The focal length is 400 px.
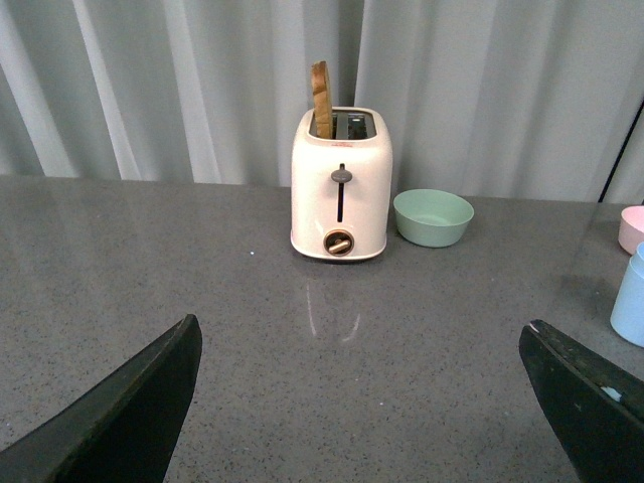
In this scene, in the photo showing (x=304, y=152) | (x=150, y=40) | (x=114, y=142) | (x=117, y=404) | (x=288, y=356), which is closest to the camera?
(x=117, y=404)

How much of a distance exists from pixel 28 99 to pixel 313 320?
66.6cm

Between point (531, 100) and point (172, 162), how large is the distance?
0.659 meters

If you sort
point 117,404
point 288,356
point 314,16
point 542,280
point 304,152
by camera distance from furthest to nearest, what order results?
point 314,16, point 542,280, point 304,152, point 288,356, point 117,404

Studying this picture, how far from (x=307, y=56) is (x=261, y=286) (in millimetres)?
373

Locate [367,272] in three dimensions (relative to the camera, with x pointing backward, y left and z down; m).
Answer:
(-0.544, -0.062, 0.034)

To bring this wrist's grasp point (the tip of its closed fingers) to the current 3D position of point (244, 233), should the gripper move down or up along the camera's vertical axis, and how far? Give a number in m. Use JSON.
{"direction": "up", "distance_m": 0.042}

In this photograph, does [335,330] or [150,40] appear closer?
[335,330]

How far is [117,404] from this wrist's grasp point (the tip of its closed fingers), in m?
0.055

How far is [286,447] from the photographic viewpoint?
33.0 centimetres

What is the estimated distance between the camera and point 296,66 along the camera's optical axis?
0.644 metres

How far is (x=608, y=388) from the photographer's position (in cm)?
7.3

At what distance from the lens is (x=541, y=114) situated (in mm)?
673

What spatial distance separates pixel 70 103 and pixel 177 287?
0.482 m

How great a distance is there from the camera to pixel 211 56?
25.65 inches

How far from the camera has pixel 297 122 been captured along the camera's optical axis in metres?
0.699

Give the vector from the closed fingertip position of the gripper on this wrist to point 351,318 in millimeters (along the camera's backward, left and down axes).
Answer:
(-363, -26, 61)

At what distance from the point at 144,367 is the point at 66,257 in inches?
23.37

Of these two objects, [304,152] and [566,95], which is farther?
[566,95]

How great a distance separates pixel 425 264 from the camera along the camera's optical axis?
0.562m

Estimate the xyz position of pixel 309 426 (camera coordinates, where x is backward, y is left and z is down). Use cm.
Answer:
(-34.7, 1.1, 15.5)

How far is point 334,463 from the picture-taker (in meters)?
0.319

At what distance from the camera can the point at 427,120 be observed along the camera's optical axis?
0.689 m

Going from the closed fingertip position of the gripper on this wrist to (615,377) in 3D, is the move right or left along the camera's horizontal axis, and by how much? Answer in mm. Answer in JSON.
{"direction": "right", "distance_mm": 47}

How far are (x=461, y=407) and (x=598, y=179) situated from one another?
1.896 feet

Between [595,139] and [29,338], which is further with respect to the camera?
[595,139]

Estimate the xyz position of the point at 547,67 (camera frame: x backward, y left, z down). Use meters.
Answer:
(-0.632, -0.359, -0.285)
